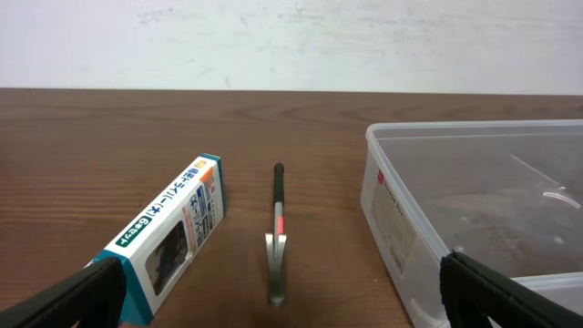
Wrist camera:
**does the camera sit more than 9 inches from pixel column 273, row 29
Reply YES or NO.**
YES

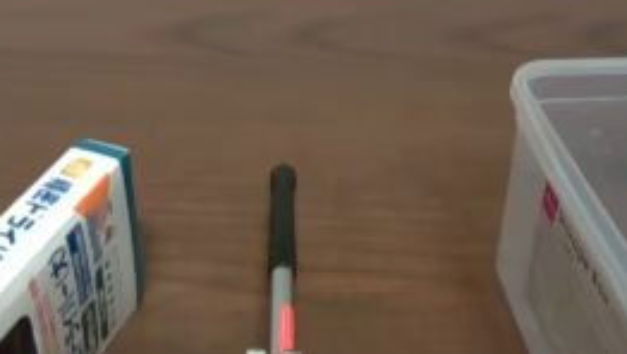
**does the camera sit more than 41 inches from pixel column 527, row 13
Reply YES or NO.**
NO

